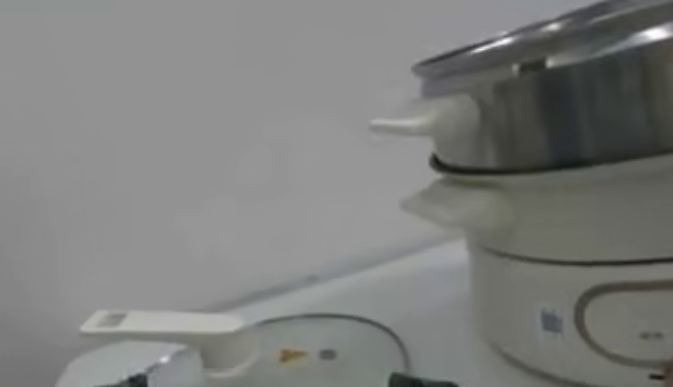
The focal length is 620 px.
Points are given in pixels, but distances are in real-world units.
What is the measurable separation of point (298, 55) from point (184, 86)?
140 millimetres

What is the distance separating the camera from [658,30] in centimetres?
32.6

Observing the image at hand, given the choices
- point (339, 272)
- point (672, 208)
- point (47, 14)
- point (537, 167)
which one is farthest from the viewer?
point (339, 272)

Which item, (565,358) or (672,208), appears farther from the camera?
(565,358)

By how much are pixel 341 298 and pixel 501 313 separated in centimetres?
28.0

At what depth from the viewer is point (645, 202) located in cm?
33.9

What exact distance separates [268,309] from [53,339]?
0.961ft

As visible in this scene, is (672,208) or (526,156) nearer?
(672,208)

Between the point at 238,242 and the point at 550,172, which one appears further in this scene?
the point at 238,242

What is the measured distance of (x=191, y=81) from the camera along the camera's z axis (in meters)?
0.728

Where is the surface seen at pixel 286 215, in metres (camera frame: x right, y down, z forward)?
(-0.064, 0.028, 0.772)

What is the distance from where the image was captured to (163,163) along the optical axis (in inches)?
29.03

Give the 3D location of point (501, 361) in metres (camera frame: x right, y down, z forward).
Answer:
(0.120, 0.125, 0.472)

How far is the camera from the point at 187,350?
0.649 metres

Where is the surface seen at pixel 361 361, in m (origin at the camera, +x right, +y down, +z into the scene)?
(0.020, 0.140, 0.513)

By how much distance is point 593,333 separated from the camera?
0.367 m

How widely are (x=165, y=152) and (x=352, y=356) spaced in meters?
0.359

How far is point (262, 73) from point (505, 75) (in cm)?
41.7

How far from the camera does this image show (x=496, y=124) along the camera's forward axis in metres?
0.384

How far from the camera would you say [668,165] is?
0.327 m

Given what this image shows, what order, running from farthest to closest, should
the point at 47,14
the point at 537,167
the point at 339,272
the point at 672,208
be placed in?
1. the point at 339,272
2. the point at 47,14
3. the point at 537,167
4. the point at 672,208

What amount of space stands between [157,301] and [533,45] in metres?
0.565

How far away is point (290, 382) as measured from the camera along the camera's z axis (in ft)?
1.659
